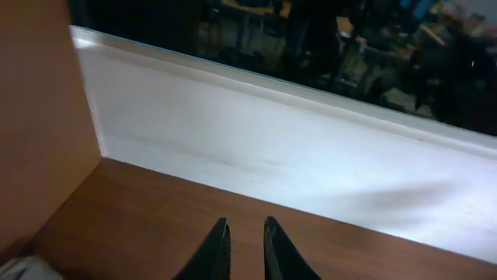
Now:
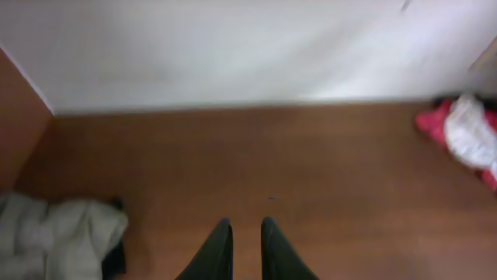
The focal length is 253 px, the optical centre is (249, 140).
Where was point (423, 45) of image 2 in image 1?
out of view
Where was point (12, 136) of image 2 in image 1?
[60, 179]
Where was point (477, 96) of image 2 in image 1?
out of view
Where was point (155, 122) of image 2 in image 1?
[199, 200]
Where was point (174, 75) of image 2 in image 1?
[237, 163]
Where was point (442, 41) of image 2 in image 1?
out of view
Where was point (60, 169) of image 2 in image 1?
[89, 227]
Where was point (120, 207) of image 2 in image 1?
out of view
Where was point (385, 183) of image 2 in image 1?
out of view
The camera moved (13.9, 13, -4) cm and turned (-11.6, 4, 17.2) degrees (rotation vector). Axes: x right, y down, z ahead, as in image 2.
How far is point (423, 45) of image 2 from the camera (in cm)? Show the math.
Match in image 1: out of view, so can't triangulate
Depth by eye ≈ 74.4 cm
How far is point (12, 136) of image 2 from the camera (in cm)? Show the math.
Match in image 1: (60, 179)
Lens distortion: small
With the camera's turn undone = (60, 179) rotated by (11.6, -4, -17.2) degrees = (51, 187)
Parallax in y = 187 - 136 = 51 px
Pixels from centre = 187 - 140 = 47 px
Depth = (focal length · move down - pixels from centre · move ahead) / parallax = (253 · 13 - 47 · (-4)) / 51 = (3289 - (-188)) / 51 = 3477 / 51 = 68.2 cm
